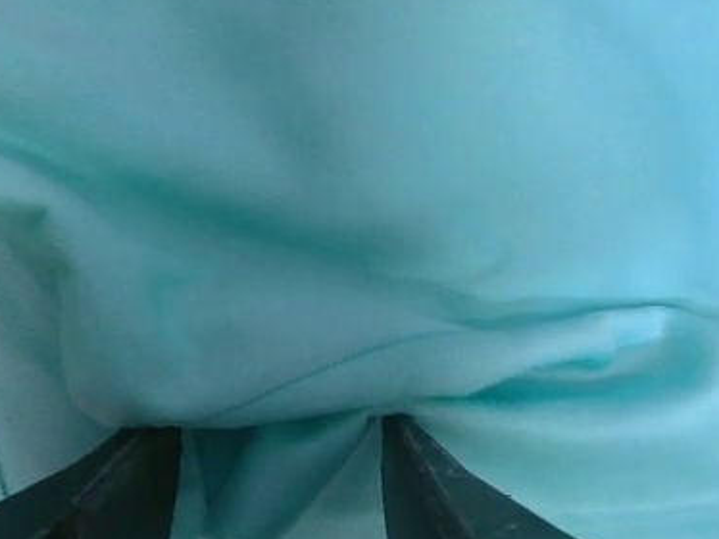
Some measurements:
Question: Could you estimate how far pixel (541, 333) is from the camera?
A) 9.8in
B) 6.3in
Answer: B

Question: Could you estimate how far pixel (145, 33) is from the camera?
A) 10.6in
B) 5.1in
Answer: B

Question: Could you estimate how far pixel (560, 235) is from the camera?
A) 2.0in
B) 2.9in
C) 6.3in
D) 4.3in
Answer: C

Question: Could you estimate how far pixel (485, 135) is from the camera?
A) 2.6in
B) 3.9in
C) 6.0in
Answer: C

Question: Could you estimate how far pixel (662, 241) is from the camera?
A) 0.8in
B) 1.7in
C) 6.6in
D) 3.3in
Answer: C

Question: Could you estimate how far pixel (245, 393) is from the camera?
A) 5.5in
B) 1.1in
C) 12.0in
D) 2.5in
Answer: A

